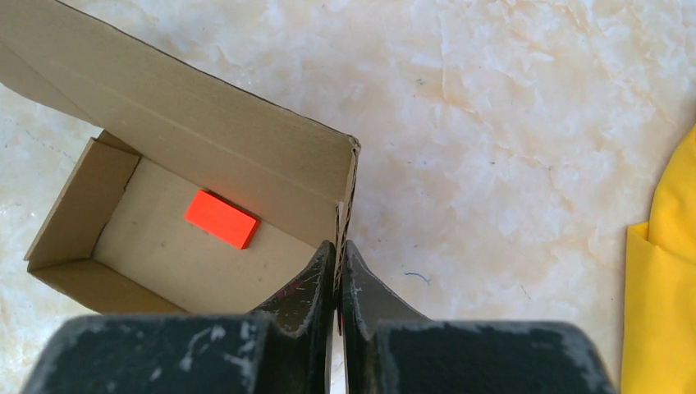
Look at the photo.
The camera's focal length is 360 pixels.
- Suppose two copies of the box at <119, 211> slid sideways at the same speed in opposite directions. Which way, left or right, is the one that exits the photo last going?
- Right.
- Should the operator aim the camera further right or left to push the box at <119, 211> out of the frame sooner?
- Right.
